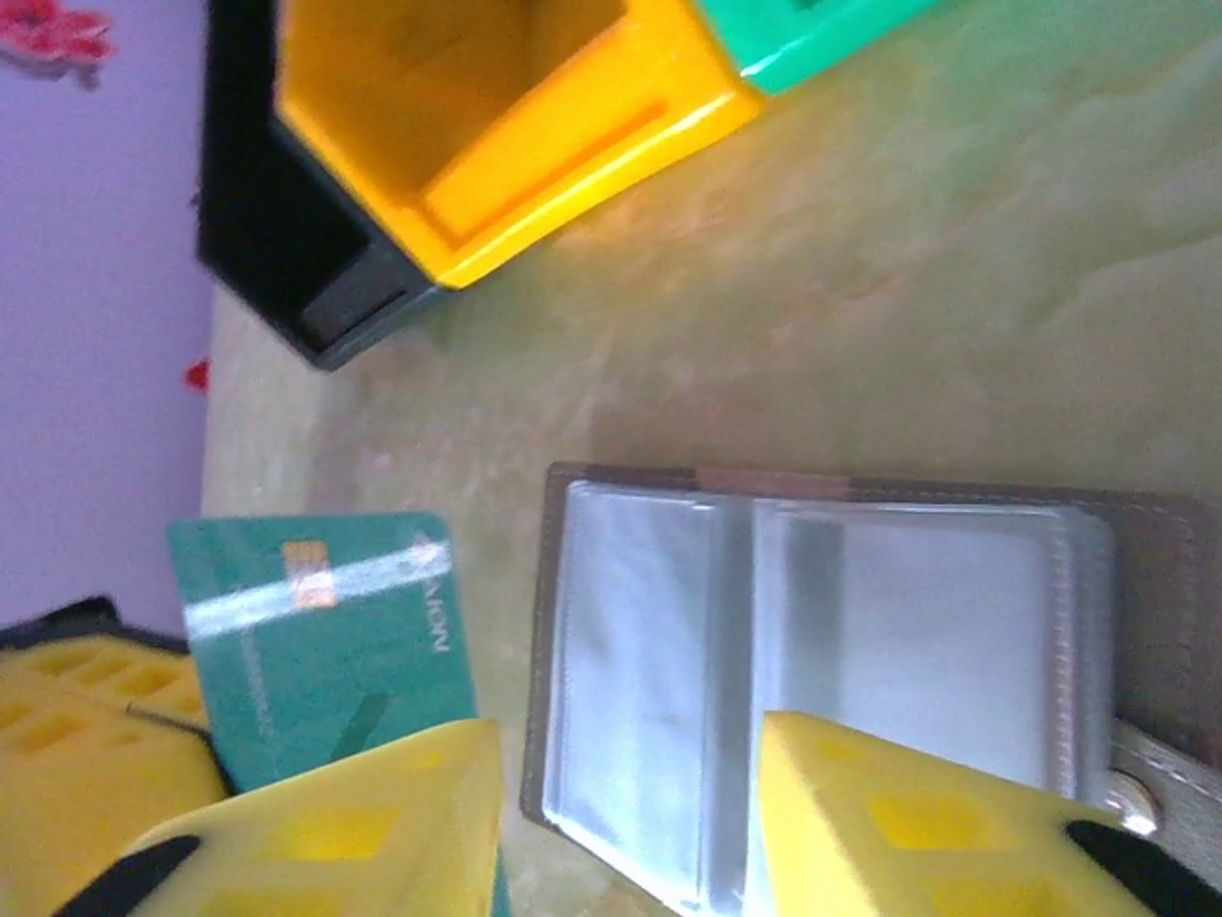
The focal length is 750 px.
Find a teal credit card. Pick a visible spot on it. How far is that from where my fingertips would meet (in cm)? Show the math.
Where the fingertips would meet: at (630, 751), depth ≈ 9.3 cm
Teal credit card: at (316, 650), depth ≈ 11.8 cm
Ahead = object depth - fingertip depth = 11.8 - 9.3 = 2.5 cm
Right of the fingertips ≈ -5.0 cm
Down from the fingertips ≈ -0.6 cm
Total distance = sqrt(ahead^2 + right^2 + down^2) = sqrt(2.5^2 + (-5.0)^2 + (-0.6)^2) = 5.6 cm
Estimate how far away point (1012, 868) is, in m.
0.058
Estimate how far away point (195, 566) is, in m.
0.115
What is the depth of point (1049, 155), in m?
0.124
